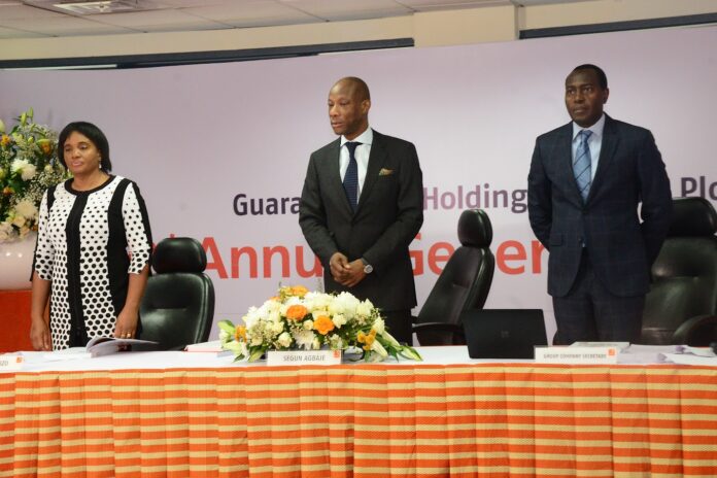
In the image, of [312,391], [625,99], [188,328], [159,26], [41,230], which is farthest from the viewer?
[159,26]

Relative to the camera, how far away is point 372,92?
6586 millimetres

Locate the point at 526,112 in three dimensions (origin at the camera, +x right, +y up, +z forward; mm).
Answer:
(1042, 781, 6305)

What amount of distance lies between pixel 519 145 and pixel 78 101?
3.04 metres

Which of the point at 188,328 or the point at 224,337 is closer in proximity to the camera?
the point at 224,337

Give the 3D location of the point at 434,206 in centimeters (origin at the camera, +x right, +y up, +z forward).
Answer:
(48, 20, 642)

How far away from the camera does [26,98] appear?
7105 mm

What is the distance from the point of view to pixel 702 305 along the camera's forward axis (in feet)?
15.8

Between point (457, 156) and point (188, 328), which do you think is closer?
point (188, 328)

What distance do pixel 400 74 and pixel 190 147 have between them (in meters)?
1.52

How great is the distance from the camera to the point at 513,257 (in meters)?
6.25

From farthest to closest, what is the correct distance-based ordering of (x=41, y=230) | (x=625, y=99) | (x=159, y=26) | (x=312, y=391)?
(x=159, y=26)
(x=625, y=99)
(x=41, y=230)
(x=312, y=391)

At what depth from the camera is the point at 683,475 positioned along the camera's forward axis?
7.58 ft

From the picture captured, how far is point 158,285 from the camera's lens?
4574 mm

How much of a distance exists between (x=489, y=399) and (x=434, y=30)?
4850 mm

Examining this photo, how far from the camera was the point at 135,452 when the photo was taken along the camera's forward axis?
2.54 meters

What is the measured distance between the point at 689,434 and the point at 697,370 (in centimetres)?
14

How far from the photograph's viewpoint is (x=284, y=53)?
7.25 meters

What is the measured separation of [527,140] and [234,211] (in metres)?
1.98

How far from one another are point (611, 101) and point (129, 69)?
3.23 m

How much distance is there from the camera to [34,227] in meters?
5.33

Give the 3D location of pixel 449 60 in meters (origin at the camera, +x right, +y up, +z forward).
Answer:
(0.58, 1.13, 6.45)
